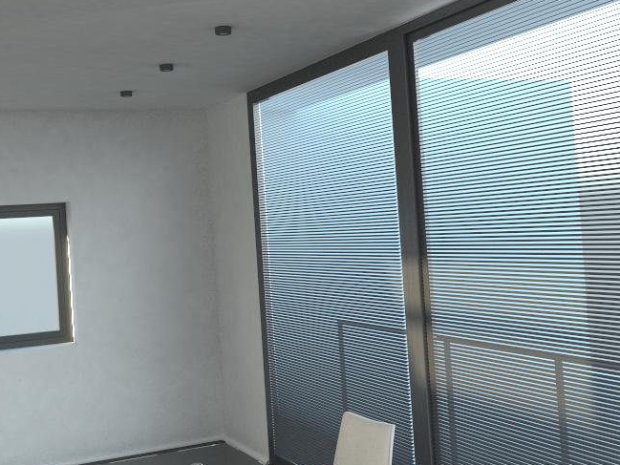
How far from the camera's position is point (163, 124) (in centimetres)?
678

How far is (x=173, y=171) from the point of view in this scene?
22.3 feet

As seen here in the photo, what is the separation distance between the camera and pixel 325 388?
5322 millimetres

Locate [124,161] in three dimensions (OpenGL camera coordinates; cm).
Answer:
(-147, 56, -663)

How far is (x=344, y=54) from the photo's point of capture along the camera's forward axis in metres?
4.85

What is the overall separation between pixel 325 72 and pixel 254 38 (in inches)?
30.5

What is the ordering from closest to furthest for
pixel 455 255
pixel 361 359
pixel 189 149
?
pixel 455 255 < pixel 361 359 < pixel 189 149

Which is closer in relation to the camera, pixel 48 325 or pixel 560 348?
pixel 560 348

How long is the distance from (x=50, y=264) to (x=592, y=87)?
15.2ft

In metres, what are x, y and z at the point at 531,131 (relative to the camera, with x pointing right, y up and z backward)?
(0.92, 0.42, -3.57)

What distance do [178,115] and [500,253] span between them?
377 cm

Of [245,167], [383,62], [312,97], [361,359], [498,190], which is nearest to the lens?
[498,190]

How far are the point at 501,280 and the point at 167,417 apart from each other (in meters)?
3.77

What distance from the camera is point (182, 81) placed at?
18.1ft

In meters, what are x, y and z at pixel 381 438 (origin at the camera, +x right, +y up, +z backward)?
(0.26, -0.76, -3.16)

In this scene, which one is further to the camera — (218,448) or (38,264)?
(38,264)

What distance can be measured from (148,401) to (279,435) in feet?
4.18

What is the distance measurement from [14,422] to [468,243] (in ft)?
12.9

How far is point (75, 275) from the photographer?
644 cm

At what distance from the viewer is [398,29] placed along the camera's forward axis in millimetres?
4337

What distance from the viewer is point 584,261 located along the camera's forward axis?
3364 mm

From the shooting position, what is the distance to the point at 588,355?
131 inches
